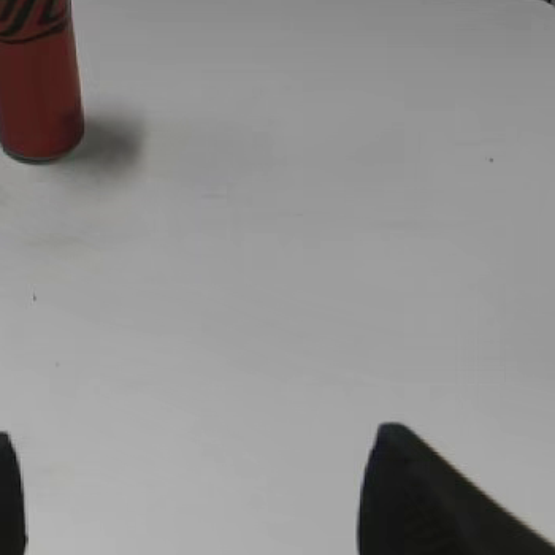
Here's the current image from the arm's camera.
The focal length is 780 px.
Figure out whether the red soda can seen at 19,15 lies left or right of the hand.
Going by the photo, left.
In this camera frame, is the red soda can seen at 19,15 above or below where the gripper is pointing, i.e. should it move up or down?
Up in the wrist-cam view.
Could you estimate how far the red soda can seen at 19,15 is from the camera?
The depth is 15.7 in.
